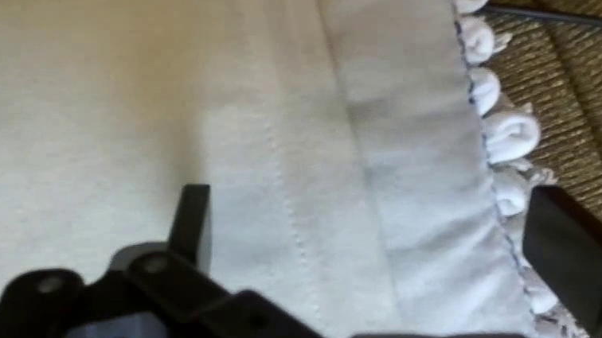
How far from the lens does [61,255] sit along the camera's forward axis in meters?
0.180

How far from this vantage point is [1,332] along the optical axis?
0.092 metres

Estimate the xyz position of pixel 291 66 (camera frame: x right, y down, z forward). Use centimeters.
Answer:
(-0.3, -3.2, 17.8)

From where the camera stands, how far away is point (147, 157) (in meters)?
0.178

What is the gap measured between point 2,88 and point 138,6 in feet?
0.179

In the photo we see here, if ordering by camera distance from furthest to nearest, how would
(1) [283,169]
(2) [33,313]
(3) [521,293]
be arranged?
(3) [521,293] → (1) [283,169] → (2) [33,313]

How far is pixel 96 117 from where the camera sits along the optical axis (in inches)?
7.11

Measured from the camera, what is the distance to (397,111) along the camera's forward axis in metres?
0.185

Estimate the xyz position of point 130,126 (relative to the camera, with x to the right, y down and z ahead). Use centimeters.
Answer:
(-5.4, -1.3, 17.9)

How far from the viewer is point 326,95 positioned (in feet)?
0.584

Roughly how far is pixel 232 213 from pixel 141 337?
0.215ft

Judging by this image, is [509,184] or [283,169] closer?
[283,169]

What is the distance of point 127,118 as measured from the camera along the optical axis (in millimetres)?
179

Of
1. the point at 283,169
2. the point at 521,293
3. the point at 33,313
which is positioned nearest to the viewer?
the point at 33,313

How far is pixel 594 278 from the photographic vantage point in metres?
0.135

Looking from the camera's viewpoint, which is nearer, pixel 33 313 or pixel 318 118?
pixel 33 313

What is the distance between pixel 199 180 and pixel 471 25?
0.112m

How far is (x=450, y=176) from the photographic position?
19.4cm

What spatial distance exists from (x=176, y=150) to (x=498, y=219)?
11.4 cm

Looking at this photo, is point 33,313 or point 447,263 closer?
point 33,313

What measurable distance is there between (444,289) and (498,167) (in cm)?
5.4

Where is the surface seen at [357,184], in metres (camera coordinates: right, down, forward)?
(0.017, 0.004, 0.177)
